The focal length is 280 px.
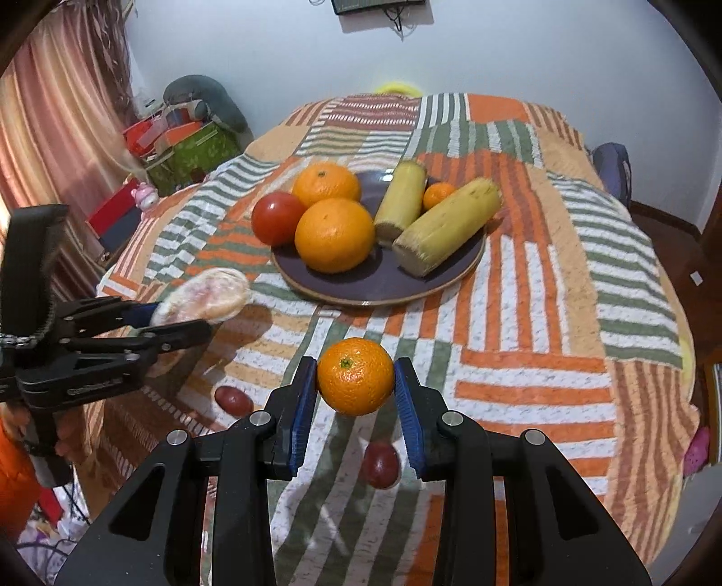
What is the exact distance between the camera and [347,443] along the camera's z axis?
0.146m

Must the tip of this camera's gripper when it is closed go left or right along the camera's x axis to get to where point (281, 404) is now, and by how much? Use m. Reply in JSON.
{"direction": "left", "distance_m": 0.025}

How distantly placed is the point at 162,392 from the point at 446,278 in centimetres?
24.3

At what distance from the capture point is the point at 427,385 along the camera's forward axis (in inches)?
6.45

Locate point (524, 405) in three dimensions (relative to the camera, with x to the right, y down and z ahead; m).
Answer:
(0.105, 0.066, 0.139)

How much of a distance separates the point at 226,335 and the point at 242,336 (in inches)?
0.67

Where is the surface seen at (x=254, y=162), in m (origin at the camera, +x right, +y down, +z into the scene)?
(-0.177, -0.246, 0.438)

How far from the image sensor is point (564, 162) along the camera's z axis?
30.0cm

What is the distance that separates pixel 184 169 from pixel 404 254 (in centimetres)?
151.2

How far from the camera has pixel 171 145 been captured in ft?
3.504

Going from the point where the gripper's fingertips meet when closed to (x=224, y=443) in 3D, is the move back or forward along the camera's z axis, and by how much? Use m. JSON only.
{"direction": "back", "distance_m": 0.064}

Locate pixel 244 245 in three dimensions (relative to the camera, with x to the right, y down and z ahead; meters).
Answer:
(-0.118, -0.058, 0.285)

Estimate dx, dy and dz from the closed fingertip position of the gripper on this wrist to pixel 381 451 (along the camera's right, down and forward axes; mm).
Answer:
(14, 46, 6)

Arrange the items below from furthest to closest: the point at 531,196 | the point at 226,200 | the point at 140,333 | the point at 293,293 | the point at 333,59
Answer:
the point at 333,59
the point at 226,200
the point at 531,196
the point at 293,293
the point at 140,333

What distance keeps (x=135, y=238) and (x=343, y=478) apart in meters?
0.472

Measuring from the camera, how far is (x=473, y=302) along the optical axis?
0.196 metres

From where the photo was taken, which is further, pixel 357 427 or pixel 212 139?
pixel 212 139

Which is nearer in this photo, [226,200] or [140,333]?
[140,333]

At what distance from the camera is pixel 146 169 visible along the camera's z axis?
1219 mm

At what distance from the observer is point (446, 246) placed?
0.194m

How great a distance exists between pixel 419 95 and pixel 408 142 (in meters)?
0.937

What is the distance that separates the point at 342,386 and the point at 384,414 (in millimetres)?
66

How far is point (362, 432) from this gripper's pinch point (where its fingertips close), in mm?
46

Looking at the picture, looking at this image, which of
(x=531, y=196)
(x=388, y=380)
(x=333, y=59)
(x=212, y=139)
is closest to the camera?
(x=388, y=380)

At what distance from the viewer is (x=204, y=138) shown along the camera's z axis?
4.009 ft

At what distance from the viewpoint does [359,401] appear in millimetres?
105

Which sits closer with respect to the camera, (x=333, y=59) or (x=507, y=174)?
(x=507, y=174)
